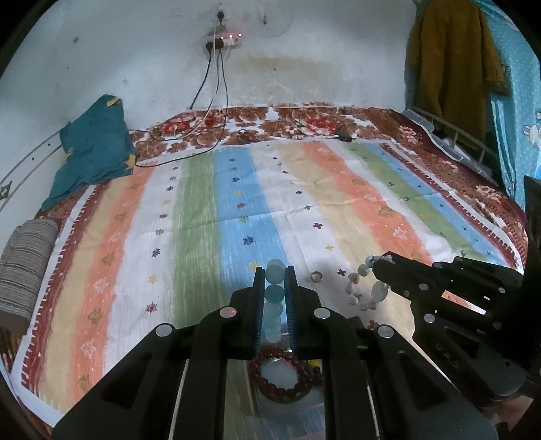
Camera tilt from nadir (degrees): 48
